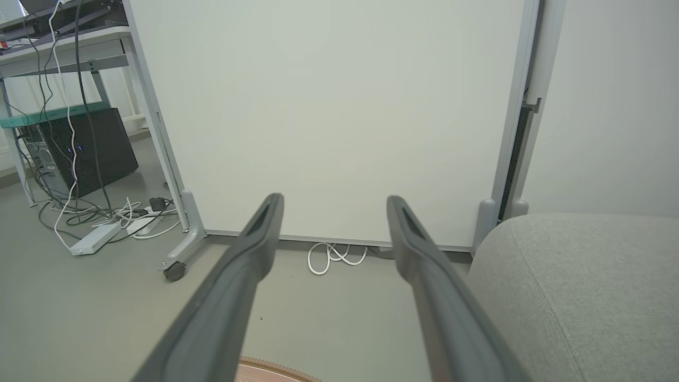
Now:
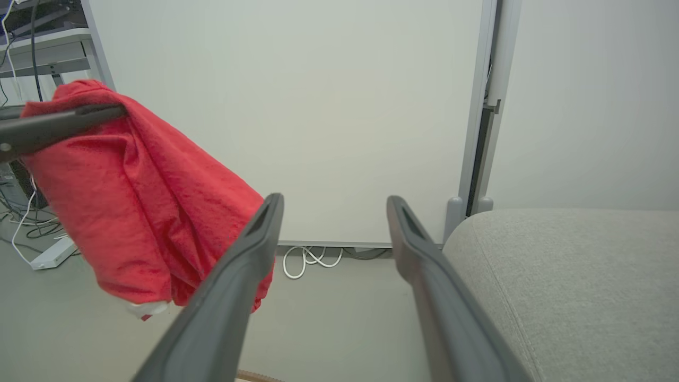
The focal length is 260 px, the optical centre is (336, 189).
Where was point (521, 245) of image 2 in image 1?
[566, 251]
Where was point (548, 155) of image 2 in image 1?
[590, 157]
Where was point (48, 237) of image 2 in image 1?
[86, 225]
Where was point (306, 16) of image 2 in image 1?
[340, 12]
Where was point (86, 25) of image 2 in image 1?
[126, 23]
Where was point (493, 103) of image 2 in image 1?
[533, 101]
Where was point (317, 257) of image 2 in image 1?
[341, 254]
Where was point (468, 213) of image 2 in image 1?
[500, 216]
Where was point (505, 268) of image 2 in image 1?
[548, 275]
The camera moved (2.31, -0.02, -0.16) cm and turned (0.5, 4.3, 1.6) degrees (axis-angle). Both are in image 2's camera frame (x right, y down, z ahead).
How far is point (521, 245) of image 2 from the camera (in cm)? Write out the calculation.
Same point in image 1: (566, 251)
Lens distortion: too large to triangulate
Depth: about 35.6 cm
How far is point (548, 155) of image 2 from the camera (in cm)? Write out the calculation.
Same point in image 1: (590, 157)
Lens distortion: too large to triangulate
Depth: about 64.7 cm
